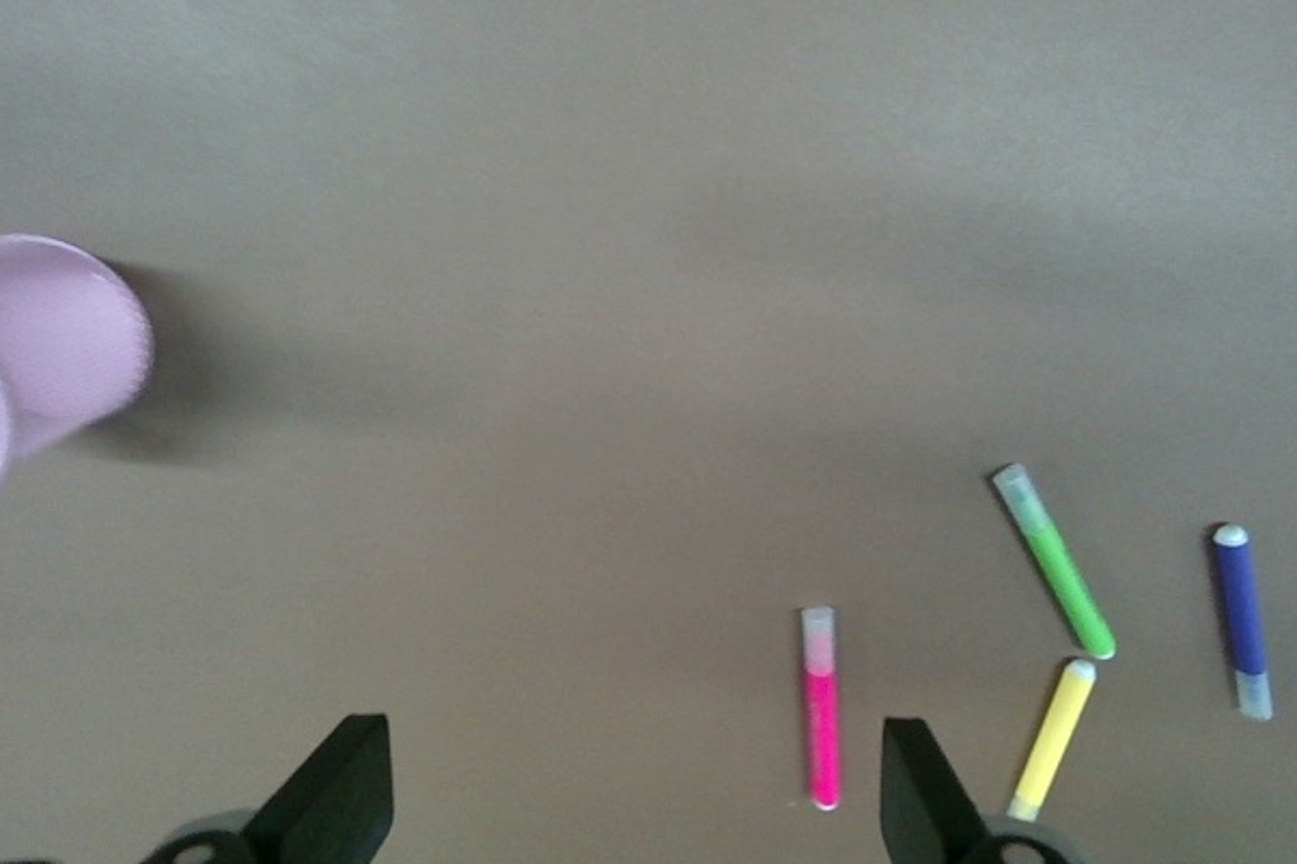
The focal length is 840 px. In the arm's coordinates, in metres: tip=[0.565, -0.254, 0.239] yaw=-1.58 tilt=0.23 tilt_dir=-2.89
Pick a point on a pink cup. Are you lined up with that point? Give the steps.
Pink cup: pixel (70, 341)
Where the gripper would land: (635, 428)
Gap right in the picture ≈ -0.216 m
Gap up in the picture ≈ 0.057 m
Picture right, in the arm's axes = (cos(yaw), sin(yaw)) = (cos(-1.58), sin(-1.58)) = (-0.009, -1.000)
Picture up, in the arm's axes = (-sin(yaw), cos(yaw)) = (1.000, -0.009)
Move = gap right × picture right + gap up × picture up = -0.216 × (-0.009, -1.000) + 0.057 × (1.000, -0.009) = (0.059, 0.215) m
Goal = tip + move = (0.565, -0.254) + (0.059, 0.215) = (0.624, -0.039) m
Length of the move = √(0.059² + 0.215²) = 0.223 m
Lined up (within 0.02 m)? 0.223 ≥ 0.02, so no
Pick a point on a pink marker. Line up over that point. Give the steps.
Pink marker: pixel (821, 707)
Where the gripper would land: (635, 428)
Gap right in the picture ≈ 0.095 m
Gap up in the picture ≈ -0.161 m
Picture right, in the arm's axes = (cos(yaw), sin(yaw)) = (cos(-1.58), sin(-1.58)) = (-0.009, -1.000)
Picture up, in the arm's axes = (-sin(yaw), cos(yaw)) = (1.000, -0.009)
Move = gap right × picture right + gap up × picture up = 0.095 × (-0.009, -1.000) + (-0.161) × (1.000, -0.009) = (-0.162, -0.094) m
Goal = tip + move = (0.565, -0.254) + (-0.162, -0.094) = (0.403, -0.348) m
Length of the move = √((-0.162)² + (-0.094)²) = 0.187 m
Lined up to begin with (within 0.02 m)? 0.187 ≥ 0.02, so no
